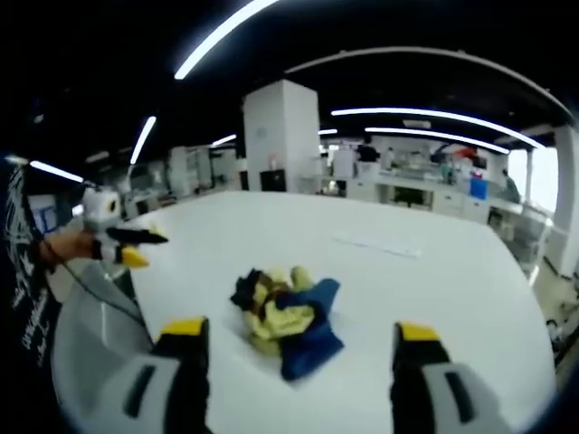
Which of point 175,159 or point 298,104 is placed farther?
point 175,159

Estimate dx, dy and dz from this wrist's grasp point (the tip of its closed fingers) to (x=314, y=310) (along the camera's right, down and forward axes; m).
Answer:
(0.014, 0.060, 0.143)

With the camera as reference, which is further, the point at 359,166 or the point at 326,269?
the point at 359,166

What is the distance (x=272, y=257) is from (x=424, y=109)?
5.46 metres

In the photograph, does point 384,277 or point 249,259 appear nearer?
point 384,277

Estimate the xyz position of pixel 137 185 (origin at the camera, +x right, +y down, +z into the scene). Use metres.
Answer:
(-4.650, -1.410, 3.915)

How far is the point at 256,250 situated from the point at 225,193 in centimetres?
128.1

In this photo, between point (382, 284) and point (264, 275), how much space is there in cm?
24.9

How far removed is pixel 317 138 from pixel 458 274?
355.7 cm

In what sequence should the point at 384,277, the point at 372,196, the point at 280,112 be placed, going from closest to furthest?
the point at 384,277, the point at 372,196, the point at 280,112

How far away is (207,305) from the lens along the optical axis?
1.121 feet

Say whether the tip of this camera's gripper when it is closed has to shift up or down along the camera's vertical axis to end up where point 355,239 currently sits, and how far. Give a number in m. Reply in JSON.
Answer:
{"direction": "up", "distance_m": 0.040}

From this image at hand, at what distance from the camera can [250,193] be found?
1.44 metres

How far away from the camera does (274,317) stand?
0.25 metres

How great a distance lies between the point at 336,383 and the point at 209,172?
627.8 centimetres

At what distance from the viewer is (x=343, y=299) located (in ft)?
1.11

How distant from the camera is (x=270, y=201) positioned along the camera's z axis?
44.99 inches

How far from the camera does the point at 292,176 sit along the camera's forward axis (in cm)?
293.2

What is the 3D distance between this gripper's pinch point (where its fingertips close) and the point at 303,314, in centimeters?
15.2

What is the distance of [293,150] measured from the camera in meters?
2.87

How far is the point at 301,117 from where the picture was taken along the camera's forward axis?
289.9cm

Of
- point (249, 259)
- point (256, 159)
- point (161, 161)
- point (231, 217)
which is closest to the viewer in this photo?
point (249, 259)

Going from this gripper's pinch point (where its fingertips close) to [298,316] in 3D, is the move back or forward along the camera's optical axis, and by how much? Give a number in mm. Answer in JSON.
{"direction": "forward", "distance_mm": 132}

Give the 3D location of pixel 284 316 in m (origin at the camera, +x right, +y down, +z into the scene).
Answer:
(-0.019, 0.118, 0.253)

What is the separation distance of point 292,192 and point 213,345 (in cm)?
287.9

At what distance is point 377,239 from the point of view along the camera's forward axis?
563 mm

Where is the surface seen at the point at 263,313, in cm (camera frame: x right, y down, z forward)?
(-4.9, 11.4, 25.4)
